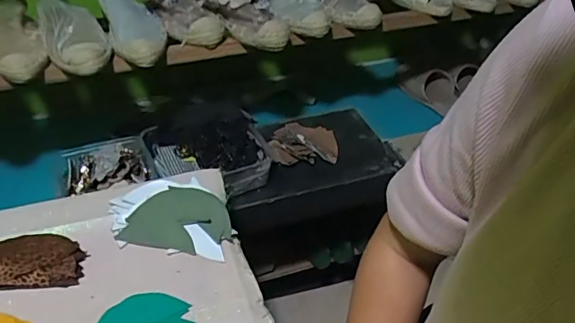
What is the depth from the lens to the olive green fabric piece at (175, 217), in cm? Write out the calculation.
Edges: (111, 207), (232, 228)
True size across the line of sight ≈ 16.5 cm
Apparent size = √((232 - 111)² + (228 - 207)²) = 123 px
Focal length ≈ 490 px
Depth = focal length × true size / apparent size = 490 × 16.5 / 123 = 65.7 cm
